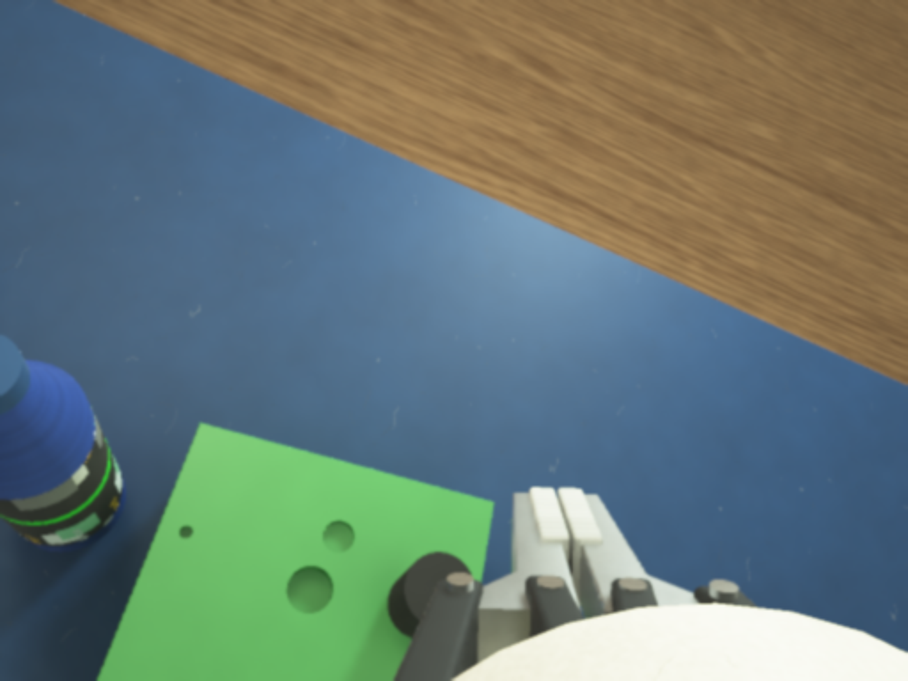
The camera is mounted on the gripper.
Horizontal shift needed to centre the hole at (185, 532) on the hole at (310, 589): 7 centimeters
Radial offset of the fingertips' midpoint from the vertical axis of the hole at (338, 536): 5 centimeters
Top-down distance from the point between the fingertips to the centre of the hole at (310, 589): 5 centimeters
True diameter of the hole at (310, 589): 2 centimeters
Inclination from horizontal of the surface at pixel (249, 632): 0°
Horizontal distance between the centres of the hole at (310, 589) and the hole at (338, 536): 3 centimeters
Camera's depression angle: 58°
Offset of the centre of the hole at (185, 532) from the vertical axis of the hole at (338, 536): 7 centimeters
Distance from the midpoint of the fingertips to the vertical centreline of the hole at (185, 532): 11 centimeters
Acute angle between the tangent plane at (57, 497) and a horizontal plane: 90°
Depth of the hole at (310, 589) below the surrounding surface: 1 centimeter
